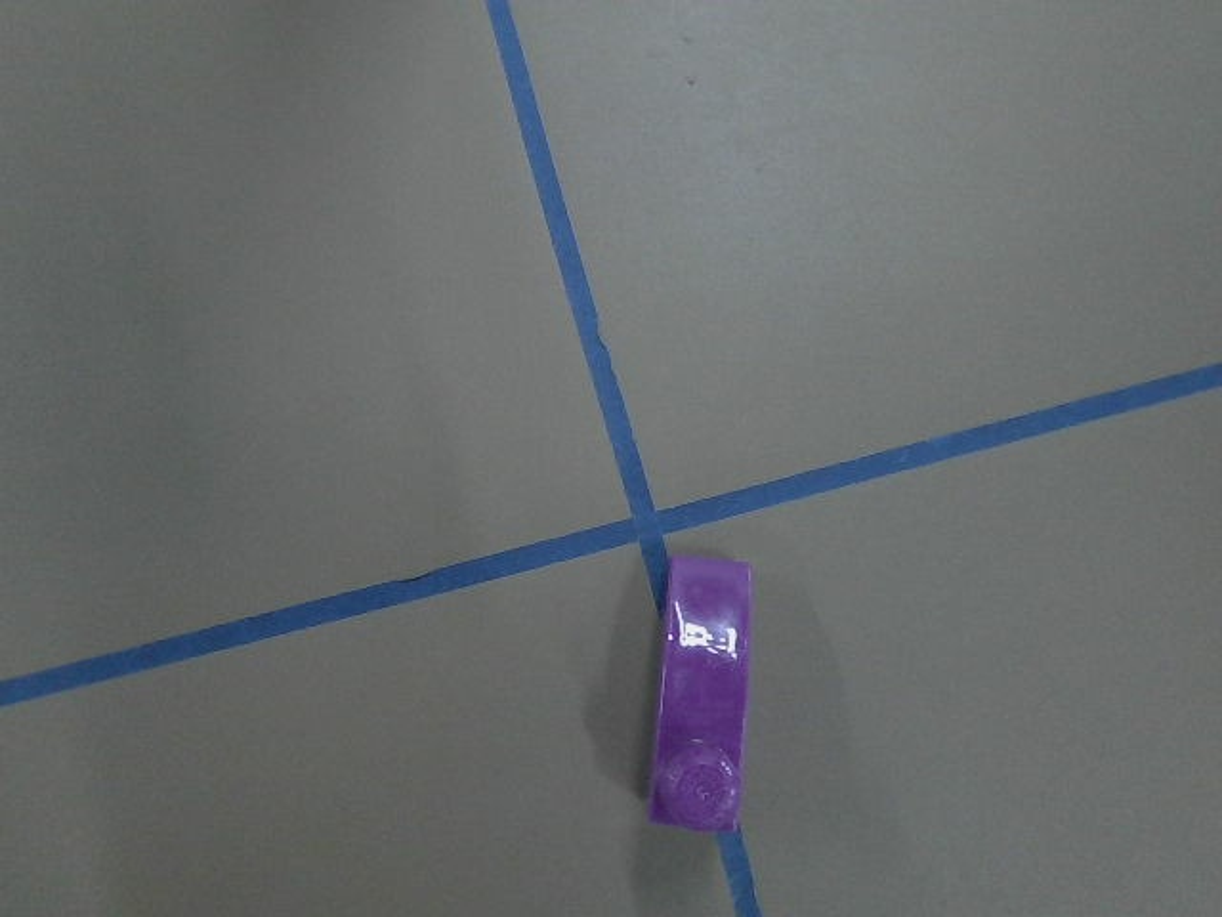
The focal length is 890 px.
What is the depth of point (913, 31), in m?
0.398
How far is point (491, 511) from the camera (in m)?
0.361
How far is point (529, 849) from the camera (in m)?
0.339
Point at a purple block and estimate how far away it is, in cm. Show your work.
Position in the image: (707, 654)
Edges: (693, 827), (713, 559)
Size in the image = sqrt((713 - 693)**2 + (827 - 559)**2) = 269 px
True size ~ 9.5 cm
Distance from the camera = focal length * true size / size in the image = 890 * 9.5 / 269 = 31.4 cm
